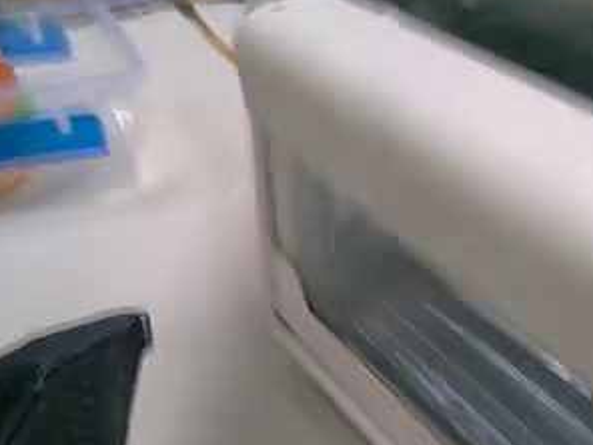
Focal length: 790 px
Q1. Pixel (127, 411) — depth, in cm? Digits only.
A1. 9.6

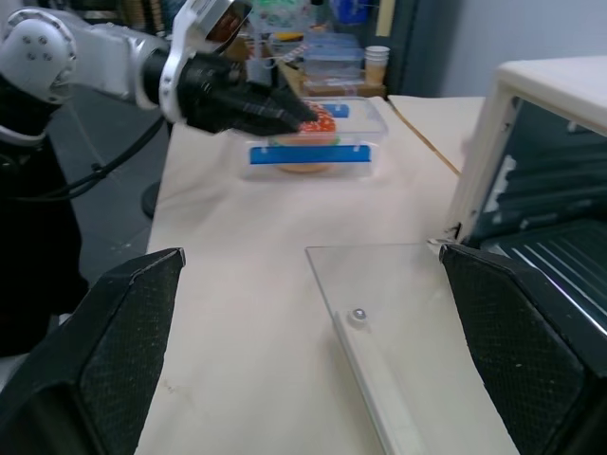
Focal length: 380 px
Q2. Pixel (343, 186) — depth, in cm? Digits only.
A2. 46.1

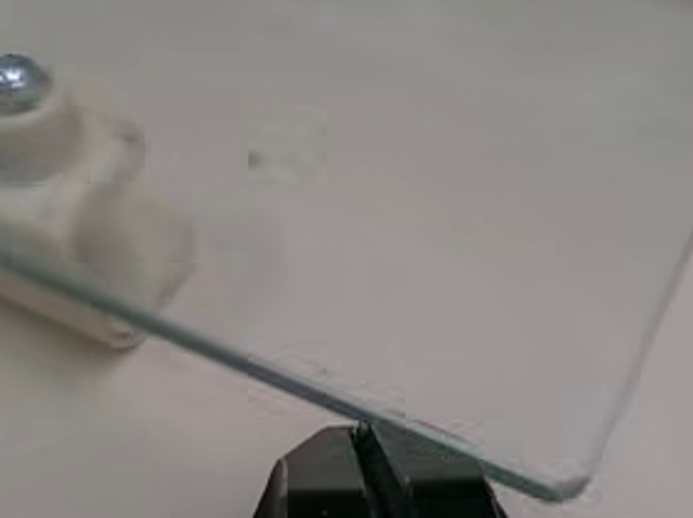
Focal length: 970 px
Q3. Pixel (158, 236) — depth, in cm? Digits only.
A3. 11.9

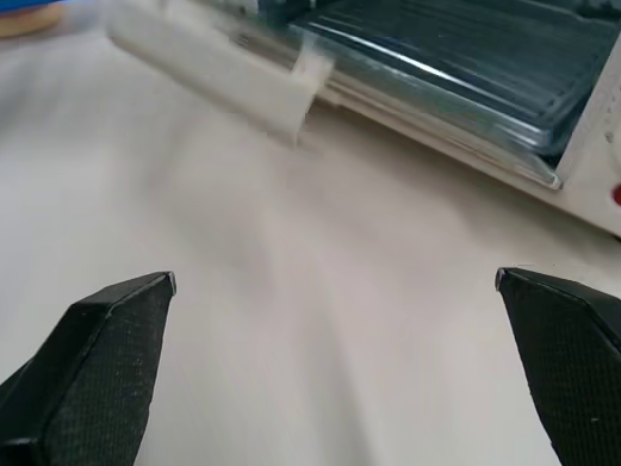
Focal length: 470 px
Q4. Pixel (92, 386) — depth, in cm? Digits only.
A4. 6.6

